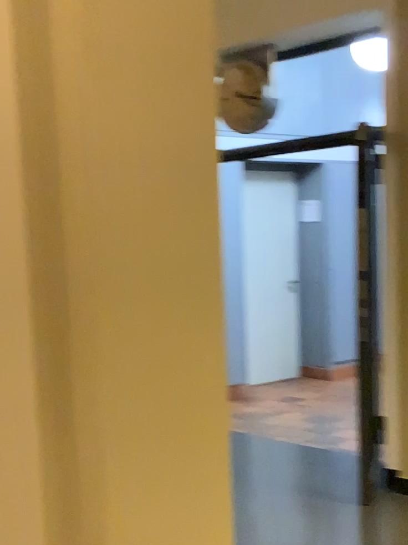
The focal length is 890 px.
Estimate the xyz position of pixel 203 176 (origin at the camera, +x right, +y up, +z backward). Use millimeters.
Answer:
(-1, 308, -2901)

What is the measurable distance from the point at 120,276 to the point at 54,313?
237mm

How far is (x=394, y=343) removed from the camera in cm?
475

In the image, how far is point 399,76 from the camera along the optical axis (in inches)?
187

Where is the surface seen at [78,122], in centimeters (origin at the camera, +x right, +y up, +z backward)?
(-37, 44, -266)

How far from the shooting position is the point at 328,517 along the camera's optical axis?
174 inches

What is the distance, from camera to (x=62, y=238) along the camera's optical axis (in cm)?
269

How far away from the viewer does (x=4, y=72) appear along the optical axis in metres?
2.74

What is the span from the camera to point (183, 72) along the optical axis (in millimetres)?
2828

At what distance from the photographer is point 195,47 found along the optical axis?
287cm

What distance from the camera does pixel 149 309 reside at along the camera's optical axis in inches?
108

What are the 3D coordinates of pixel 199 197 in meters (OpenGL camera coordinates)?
(-0.01, 0.24, -2.88)

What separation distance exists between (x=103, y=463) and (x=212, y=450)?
0.43m

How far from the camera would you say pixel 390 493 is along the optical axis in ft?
15.7

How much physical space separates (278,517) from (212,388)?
1.80m
